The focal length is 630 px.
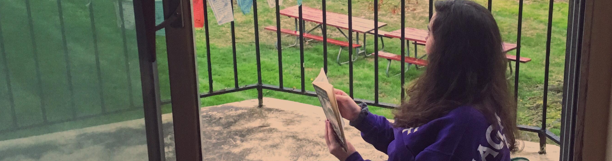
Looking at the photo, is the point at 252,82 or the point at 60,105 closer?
the point at 60,105

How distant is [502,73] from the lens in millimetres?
1917

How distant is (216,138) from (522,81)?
2971mm

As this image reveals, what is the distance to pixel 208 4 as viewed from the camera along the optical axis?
521 centimetres

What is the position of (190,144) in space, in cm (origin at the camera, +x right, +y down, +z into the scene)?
(-26, 14, 141)

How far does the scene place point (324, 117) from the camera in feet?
14.0

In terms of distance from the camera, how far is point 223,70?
6.19m

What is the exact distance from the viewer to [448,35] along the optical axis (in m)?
1.86

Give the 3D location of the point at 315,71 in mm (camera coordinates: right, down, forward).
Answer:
(86, -82, 5947)

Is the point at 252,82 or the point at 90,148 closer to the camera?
the point at 90,148

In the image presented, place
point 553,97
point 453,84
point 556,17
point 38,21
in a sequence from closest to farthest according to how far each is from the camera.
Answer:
point 38,21, point 453,84, point 553,97, point 556,17

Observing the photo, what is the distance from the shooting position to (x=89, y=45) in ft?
3.91

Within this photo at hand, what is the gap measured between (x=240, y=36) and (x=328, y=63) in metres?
1.43

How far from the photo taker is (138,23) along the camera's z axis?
126 centimetres

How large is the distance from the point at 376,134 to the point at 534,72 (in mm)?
3944

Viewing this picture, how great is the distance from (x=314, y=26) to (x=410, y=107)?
4571mm

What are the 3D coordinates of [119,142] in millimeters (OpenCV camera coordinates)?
(-387, 130, 1326)

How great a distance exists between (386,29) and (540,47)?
5.34ft

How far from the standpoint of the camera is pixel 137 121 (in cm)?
134

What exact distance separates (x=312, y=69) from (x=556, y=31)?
2.66m

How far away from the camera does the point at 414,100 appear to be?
202 cm

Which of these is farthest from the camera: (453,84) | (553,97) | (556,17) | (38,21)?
(556,17)

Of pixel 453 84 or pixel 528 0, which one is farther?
pixel 528 0
